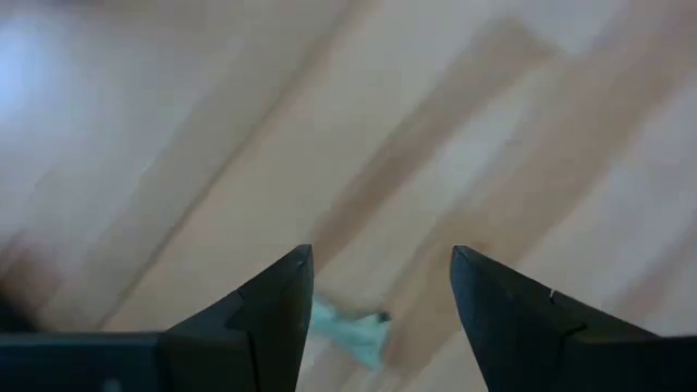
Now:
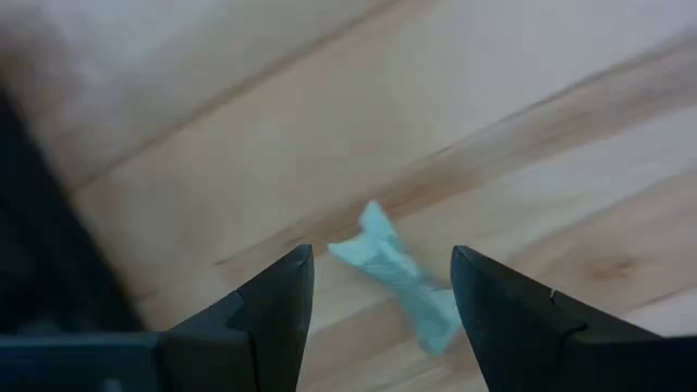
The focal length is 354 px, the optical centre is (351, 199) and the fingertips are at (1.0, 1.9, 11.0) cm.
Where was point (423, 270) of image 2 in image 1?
[338, 311]
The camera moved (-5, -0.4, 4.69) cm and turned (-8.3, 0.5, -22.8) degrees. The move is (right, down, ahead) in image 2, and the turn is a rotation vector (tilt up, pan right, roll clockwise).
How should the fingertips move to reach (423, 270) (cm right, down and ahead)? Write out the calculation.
Same point in image 1: (338, 311)
Lens distortion: small
Corrected for the turn = (338, 311) rotated by (8.3, -0.5, 22.8) degrees = (304, 244)
Parallax in x = 304 − 423 = -119 px
Pixels from centre = 304 − 351 = -47 px
Depth = (focal length × move right − pixels from centre × move ahead) ÷ parallax = (354 × (-5) − (-47) × 4.69) ÷ (-119) = (-1770 − (-220.43)) ÷ (-119) = -1549.57 ÷ (-119) = 13.0 cm
Right of the camera = (x − centre x) × depth ÷ focal length = (423 − 351) × 13.0 ÷ 354 = 2.6 cm
Down from the camera = (y − centre y) × depth ÷ focal length = (270 − 199) × 13.0 ÷ 354 = 2.6 cm
From the fingertips = (right, down, depth) − fingertips = (2.6, 2.6, 13.0) − (1.0, 1.9, 11.0) = (1.6, 0.7, 2.0) cm
Between the fingers? no
